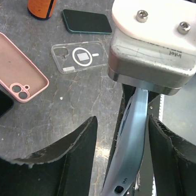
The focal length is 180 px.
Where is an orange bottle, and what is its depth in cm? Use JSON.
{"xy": [41, 5], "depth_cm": 40.4}
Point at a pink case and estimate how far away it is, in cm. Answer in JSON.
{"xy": [6, 65], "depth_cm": 36.3}
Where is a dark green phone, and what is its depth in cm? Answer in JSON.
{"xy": [86, 21], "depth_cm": 52.0}
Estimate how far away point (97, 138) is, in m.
0.421
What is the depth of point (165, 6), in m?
0.086
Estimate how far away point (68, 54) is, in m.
0.454
